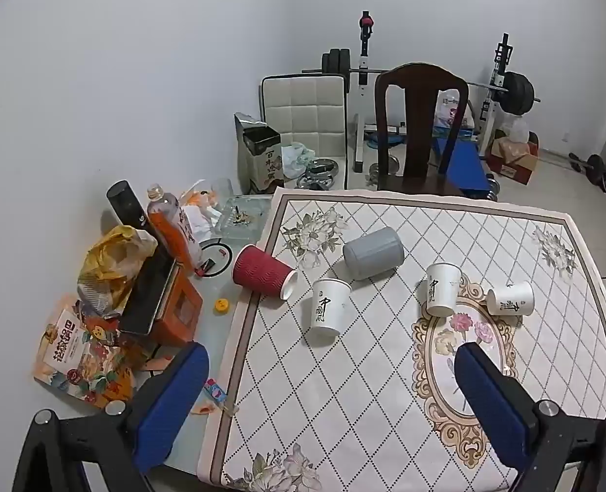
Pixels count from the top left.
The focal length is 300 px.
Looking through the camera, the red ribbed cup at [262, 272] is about 57 cm away.
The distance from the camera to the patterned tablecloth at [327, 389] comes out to 47 cm.
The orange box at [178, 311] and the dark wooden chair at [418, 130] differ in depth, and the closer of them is the orange box.
